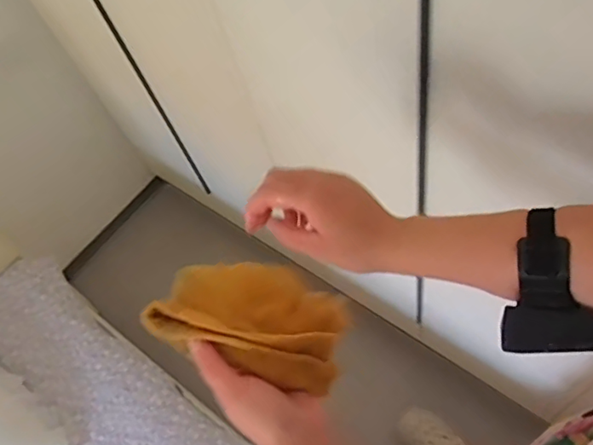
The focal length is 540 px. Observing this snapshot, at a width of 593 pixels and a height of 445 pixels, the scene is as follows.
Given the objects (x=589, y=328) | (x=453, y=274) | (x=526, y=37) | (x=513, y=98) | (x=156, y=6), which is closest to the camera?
(x=589, y=328)

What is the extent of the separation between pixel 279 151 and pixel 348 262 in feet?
2.127

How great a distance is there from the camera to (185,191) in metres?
1.831

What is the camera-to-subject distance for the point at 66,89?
61.69 inches

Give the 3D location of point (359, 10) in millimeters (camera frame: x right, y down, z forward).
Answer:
(75, -250, 642)

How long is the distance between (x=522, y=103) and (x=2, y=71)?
1.364 meters

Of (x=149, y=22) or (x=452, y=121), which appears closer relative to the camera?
(x=452, y=121)

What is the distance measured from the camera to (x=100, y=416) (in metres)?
1.130

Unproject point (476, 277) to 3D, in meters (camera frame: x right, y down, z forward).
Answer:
(0.149, 0.045, 0.443)

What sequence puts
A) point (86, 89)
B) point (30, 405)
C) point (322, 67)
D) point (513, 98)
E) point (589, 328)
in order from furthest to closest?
point (86, 89) > point (30, 405) > point (322, 67) > point (513, 98) > point (589, 328)

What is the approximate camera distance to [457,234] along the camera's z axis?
17.74 inches

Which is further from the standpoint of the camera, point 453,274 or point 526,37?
point 526,37

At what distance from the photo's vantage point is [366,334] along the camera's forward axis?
156.6 centimetres

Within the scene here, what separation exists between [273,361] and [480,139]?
0.379 m

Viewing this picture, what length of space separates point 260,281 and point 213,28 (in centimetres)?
54.9

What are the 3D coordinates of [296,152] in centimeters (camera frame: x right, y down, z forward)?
(0.1, -13.3, 103.6)

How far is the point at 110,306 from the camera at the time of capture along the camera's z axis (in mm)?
1687

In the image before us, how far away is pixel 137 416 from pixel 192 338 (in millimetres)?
749

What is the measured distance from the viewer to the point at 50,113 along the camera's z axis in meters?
1.554

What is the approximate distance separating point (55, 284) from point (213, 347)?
996 mm

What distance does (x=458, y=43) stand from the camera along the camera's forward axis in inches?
22.30

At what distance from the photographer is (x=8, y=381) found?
115.4cm

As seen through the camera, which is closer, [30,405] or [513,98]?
[513,98]
